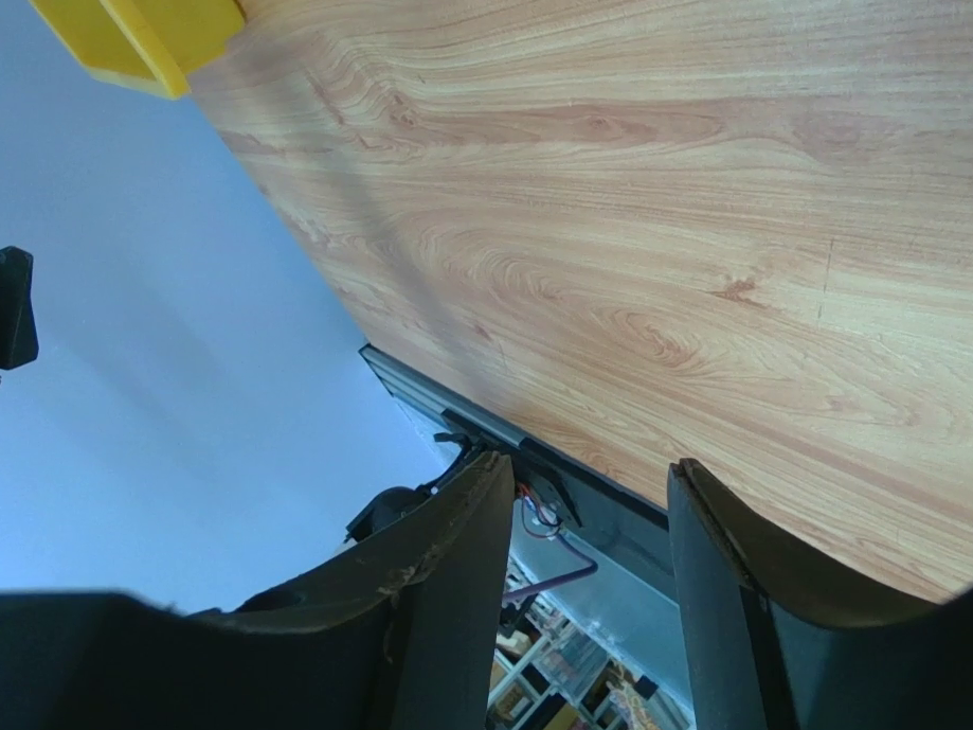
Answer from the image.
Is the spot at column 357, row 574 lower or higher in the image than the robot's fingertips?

lower

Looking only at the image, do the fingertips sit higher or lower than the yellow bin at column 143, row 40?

lower

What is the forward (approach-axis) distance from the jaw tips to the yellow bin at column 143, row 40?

27.3 centimetres

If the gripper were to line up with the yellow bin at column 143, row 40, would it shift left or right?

left

